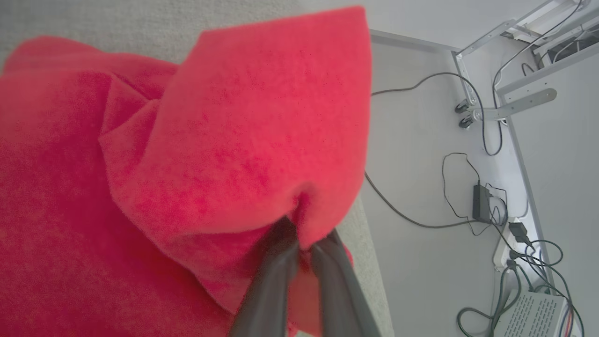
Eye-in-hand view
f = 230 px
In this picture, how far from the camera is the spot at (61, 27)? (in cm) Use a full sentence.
The spot at (61, 27) is at a depth of 15.3 centimetres.
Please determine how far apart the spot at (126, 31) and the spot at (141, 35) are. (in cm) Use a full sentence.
Between the spot at (126, 31) and the spot at (141, 35), the distance is 1.0 centimetres.
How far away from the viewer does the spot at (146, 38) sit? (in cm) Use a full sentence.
From where the picture was taken, the spot at (146, 38) is about 17.8 centimetres away.
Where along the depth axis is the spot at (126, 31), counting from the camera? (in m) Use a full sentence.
The z-distance from the camera to the spot at (126, 31) is 0.173 metres.
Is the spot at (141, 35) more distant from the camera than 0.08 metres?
Yes.
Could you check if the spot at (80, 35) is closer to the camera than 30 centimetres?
Yes.
